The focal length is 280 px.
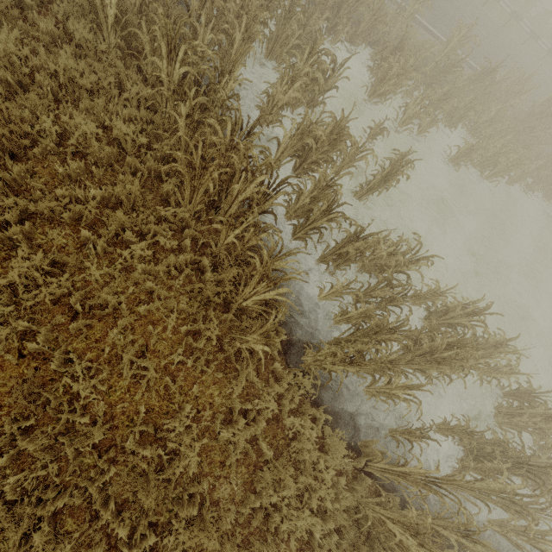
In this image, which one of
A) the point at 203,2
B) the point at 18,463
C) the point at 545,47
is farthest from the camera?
the point at 545,47

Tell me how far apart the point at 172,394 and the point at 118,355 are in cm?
100

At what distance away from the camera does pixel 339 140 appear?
243 inches

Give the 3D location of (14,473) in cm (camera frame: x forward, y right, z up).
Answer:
(330, -313, -237)

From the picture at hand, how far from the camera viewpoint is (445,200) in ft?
34.2

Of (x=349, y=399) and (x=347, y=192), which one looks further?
(x=347, y=192)

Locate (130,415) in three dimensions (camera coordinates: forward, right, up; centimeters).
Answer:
(399, -210, -201)

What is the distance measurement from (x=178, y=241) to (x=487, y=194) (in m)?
13.4

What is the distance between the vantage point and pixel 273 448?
185 inches

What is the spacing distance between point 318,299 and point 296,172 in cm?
314

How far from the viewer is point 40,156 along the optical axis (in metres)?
4.41

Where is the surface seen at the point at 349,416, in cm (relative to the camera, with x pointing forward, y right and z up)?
(556, 149, -282)

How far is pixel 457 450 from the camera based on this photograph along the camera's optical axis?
6.64 m

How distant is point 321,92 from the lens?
7.16 metres

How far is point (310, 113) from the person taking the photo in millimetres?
8180

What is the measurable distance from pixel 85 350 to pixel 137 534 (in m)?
2.44

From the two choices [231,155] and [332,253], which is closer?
[231,155]

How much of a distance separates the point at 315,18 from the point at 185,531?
35.8 feet

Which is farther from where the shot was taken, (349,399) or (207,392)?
(349,399)

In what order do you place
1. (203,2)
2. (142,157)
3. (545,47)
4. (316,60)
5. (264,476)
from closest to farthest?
(264,476) → (142,157) → (203,2) → (316,60) → (545,47)

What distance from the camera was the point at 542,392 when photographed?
701 centimetres

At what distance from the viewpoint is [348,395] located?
5699mm

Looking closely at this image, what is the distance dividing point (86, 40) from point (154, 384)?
6.28 m
